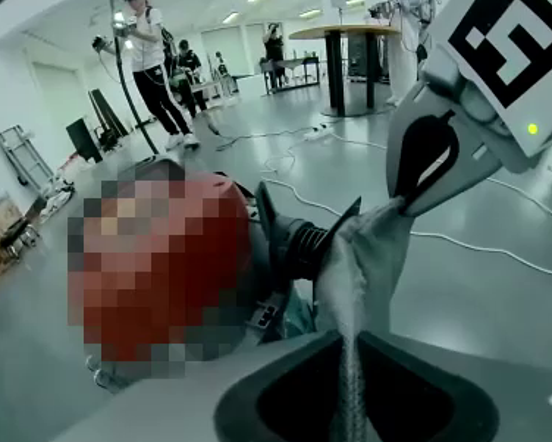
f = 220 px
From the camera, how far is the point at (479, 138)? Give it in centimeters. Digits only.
10.5

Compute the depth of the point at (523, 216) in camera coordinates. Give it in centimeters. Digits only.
51.2

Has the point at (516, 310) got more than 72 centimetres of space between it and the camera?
Nope

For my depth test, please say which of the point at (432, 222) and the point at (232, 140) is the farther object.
point at (232, 140)

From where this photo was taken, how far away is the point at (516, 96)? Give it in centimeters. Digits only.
6.3

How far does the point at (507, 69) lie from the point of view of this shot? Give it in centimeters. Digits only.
6.2

